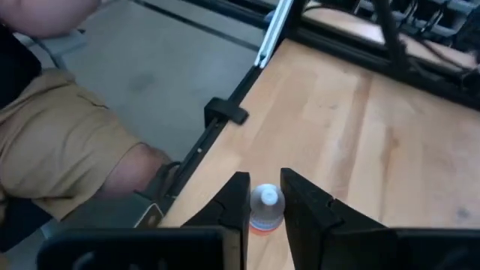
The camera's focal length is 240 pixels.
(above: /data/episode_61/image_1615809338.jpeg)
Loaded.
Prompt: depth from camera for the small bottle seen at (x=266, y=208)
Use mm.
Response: about 96mm

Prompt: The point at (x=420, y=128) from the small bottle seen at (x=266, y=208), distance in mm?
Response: about 400mm

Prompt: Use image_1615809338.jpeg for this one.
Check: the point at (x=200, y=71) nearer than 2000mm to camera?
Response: yes

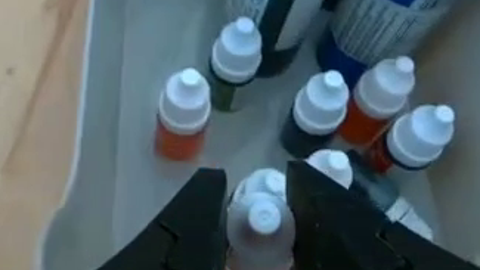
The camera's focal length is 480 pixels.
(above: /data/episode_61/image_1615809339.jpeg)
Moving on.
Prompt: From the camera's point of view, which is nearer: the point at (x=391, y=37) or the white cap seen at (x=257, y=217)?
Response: the white cap seen at (x=257, y=217)

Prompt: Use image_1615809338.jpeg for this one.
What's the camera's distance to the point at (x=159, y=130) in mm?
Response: about 1213mm

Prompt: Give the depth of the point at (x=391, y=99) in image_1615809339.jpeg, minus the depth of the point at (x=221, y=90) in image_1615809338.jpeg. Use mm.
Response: -1247mm

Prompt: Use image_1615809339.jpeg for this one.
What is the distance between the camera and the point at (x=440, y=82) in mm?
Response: about 187mm

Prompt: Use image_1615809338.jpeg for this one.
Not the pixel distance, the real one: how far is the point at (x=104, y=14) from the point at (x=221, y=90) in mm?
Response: about 1113mm

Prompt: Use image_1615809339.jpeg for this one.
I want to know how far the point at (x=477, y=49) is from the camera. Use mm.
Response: about 167mm

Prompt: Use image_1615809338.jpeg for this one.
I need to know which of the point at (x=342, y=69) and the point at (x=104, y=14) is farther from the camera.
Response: the point at (x=104, y=14)

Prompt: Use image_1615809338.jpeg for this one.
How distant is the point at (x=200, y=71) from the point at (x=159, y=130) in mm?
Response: about 485mm

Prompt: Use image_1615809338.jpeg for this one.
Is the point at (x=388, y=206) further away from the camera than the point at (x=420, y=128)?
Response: no

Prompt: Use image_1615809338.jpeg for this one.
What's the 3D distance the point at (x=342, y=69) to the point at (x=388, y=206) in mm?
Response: about 255mm

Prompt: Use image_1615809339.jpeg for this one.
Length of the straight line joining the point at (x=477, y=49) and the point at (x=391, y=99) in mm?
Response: about 35mm

